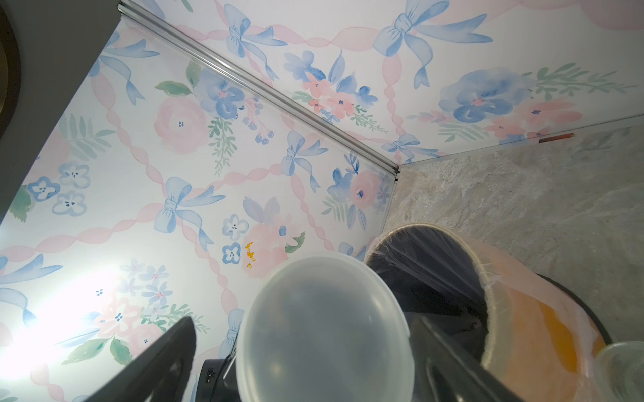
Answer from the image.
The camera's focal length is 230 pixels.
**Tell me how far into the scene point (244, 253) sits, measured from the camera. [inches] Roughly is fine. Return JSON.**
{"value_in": 27}

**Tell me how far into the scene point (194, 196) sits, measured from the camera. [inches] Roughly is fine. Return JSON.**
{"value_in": 25}

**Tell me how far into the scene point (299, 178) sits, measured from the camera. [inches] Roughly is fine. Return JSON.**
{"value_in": 30}

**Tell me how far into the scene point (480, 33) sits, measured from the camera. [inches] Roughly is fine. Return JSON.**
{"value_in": 14}

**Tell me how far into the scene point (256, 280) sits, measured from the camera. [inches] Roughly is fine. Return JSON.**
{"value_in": 27}

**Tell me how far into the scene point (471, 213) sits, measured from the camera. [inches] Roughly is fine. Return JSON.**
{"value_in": 21}

